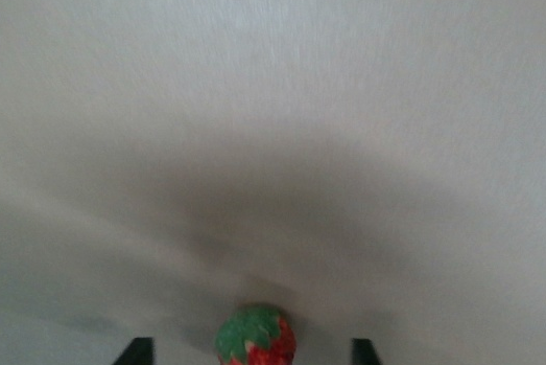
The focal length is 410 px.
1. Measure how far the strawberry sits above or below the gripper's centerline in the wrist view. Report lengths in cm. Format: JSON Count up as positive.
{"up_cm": 1.1}
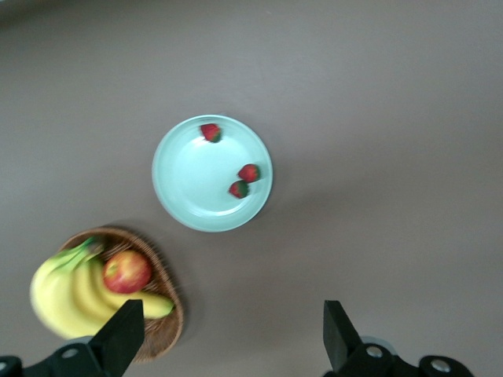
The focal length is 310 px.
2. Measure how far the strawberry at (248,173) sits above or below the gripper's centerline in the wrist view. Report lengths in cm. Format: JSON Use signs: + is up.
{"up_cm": 6.3}
